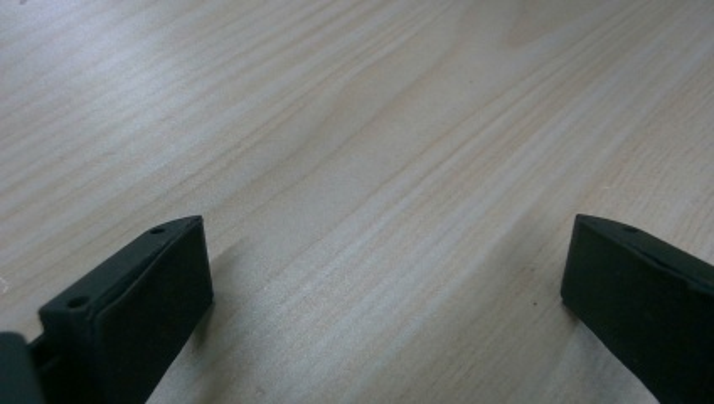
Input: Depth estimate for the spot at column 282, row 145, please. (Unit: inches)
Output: Somewhere near 4.9 inches.
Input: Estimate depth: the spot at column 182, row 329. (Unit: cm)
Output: Around 7.4 centimeters.
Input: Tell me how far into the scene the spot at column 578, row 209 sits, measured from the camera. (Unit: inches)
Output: Roughly 4.5 inches from the viewpoint.
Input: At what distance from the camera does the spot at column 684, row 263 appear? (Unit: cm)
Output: 6.2 centimeters.
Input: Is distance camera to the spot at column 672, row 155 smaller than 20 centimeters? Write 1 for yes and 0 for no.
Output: 1
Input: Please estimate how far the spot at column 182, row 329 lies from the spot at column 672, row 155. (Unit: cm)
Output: Just about 15.8 centimeters.
